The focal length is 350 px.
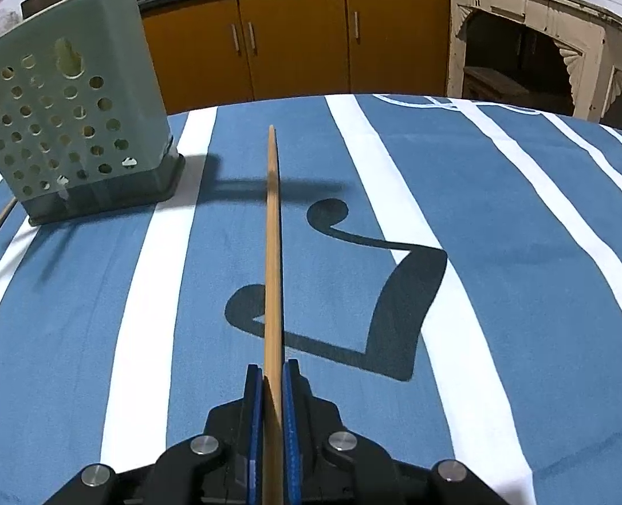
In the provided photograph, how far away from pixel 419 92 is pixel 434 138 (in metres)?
1.286

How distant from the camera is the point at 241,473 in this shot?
0.206ft

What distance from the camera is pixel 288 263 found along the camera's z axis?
6.79 inches

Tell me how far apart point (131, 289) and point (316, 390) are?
0.350ft

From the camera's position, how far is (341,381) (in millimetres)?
128

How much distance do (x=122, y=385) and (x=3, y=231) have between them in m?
0.214

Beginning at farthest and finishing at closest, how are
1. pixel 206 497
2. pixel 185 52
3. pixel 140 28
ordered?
pixel 185 52 > pixel 140 28 > pixel 206 497

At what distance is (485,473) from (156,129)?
0.250m

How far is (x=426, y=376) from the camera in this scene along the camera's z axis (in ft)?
0.417

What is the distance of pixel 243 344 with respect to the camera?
0.140 meters

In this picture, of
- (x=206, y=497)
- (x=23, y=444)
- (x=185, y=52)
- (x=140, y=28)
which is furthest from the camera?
(x=185, y=52)

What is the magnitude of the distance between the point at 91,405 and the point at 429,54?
1520 mm

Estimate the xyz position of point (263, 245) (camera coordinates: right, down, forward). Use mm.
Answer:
(-24, -4, 182)

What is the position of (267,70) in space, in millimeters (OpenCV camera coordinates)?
(-150, -705, 1230)

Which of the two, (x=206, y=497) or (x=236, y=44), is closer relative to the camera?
(x=206, y=497)

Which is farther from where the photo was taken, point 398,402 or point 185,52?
point 185,52

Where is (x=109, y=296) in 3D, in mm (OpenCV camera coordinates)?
(-104, 21, 160)

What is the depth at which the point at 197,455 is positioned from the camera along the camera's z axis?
6.5 centimetres

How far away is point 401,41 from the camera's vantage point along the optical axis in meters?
1.178

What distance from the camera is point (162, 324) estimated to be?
0.484ft

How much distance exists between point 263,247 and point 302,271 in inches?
1.03

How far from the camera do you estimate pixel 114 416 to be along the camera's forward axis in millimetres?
115

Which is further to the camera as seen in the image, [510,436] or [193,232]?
[193,232]
